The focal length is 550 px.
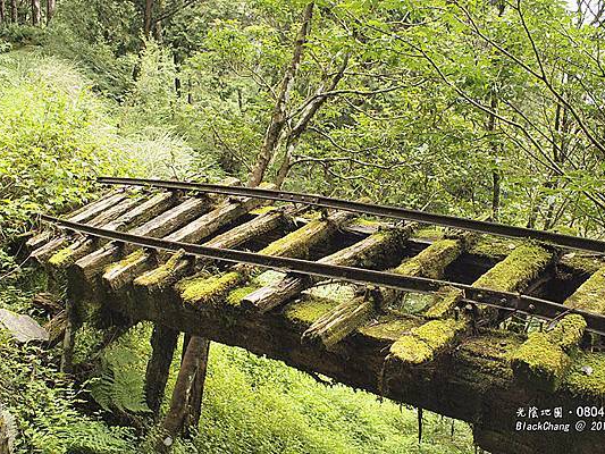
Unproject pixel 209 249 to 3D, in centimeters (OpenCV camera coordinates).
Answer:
(-82, 19, 481)

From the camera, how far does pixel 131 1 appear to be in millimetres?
21003

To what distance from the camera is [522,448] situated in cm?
304

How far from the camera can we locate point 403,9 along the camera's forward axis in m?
5.94

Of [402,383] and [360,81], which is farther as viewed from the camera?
[360,81]

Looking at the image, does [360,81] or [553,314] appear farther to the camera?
[360,81]

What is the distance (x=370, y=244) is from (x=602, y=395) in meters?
2.35

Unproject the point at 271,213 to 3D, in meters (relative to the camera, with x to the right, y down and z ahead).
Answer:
(-0.32, -0.14, 5.72)

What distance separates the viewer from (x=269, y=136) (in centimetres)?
880

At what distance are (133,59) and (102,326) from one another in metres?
14.7

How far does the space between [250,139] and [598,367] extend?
848 cm

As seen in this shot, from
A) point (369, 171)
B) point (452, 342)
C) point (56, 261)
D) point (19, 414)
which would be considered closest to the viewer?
point (452, 342)

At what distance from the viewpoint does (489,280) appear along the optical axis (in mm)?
3802

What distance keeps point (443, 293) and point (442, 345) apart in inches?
23.0

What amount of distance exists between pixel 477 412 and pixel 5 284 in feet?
20.0

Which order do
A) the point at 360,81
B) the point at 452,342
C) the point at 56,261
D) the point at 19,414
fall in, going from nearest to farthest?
the point at 452,342 → the point at 19,414 → the point at 56,261 → the point at 360,81

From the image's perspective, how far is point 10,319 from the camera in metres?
5.62

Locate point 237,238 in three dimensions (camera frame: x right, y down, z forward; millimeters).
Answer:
(-620, 114, 5261)

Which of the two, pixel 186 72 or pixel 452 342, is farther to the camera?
pixel 186 72

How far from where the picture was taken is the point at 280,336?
4.01 m

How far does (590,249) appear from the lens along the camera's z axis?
4.38 meters

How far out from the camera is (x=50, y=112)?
368 inches

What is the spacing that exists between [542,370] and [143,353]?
741 cm
